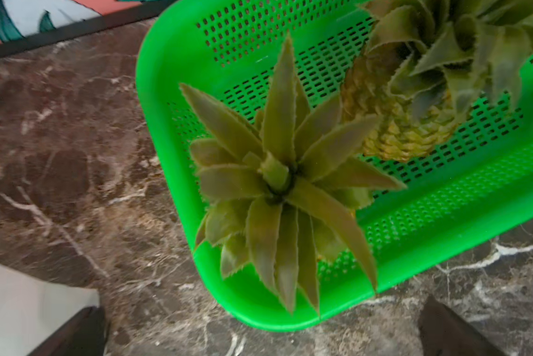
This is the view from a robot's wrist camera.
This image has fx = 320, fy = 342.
From the camera's perspective, does the hand sit right or left of the pineapple located at column 285, row 184?
left
Which vertical direction in the image should the gripper move in to avoid contact with the pineapple located at column 285, row 184?
down
